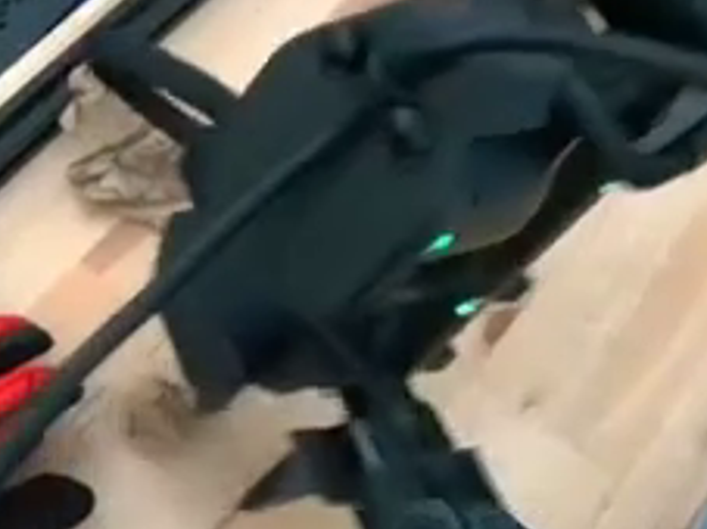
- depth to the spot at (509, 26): 25.5 cm.
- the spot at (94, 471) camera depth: 43.6 cm.
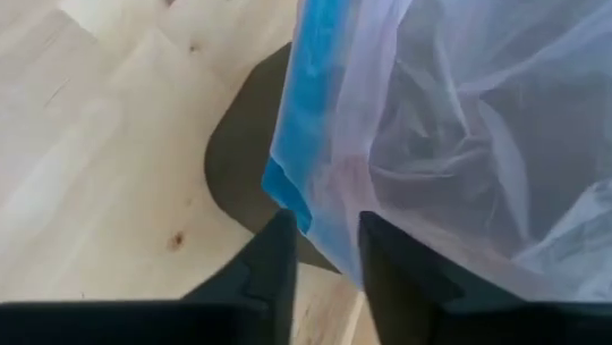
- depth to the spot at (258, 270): 6.7 cm.
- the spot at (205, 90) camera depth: 27.0 cm.
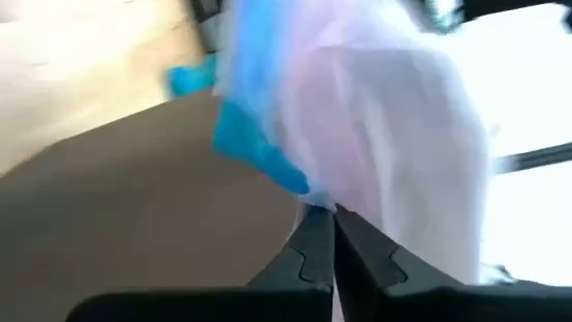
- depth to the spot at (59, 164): 20.9 cm.
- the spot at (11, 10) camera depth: 23.0 cm.
